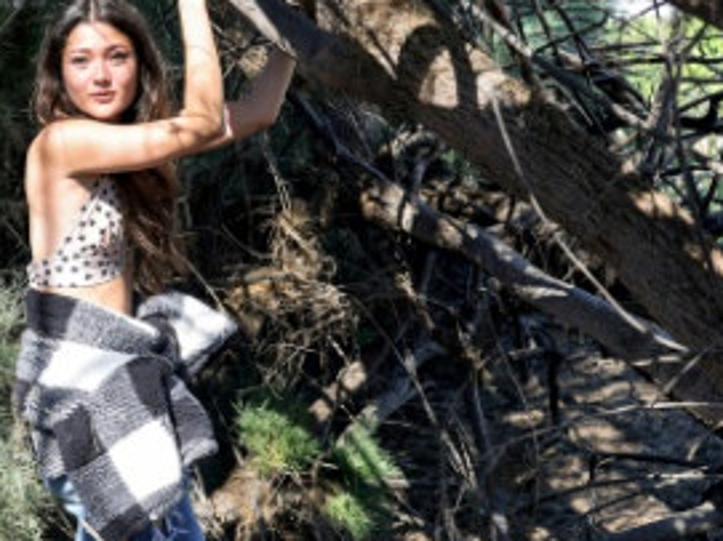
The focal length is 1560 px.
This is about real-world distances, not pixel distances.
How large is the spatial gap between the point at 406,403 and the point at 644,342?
207 cm

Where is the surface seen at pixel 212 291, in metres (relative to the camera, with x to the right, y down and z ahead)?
(-0.39, 0.06, 4.07)

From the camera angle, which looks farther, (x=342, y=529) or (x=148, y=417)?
(x=342, y=529)

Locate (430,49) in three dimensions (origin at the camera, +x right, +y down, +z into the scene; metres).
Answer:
(0.12, -0.38, 2.77)

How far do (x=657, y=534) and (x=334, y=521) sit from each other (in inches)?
41.1

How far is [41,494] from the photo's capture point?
364 centimetres

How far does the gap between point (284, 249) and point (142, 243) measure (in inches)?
36.0

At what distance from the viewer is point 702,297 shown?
2672 millimetres

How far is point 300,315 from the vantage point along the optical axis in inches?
167

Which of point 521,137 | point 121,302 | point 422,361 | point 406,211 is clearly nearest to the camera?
point 521,137

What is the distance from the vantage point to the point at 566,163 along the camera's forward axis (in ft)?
8.99

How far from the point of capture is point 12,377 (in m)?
3.67

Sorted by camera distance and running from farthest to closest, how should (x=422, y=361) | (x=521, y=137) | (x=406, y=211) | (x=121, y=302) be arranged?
(x=422, y=361), (x=406, y=211), (x=121, y=302), (x=521, y=137)

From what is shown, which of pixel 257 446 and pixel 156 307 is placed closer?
pixel 156 307

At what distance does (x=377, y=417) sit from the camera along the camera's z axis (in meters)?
4.28

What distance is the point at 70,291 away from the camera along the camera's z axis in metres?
3.18

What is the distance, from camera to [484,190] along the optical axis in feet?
14.0

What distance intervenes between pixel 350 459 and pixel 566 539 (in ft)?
2.70

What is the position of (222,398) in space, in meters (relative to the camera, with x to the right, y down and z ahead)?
(-0.38, 0.35, 4.29)

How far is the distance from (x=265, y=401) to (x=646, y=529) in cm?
118

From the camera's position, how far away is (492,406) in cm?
515

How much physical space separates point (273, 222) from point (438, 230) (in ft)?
1.91
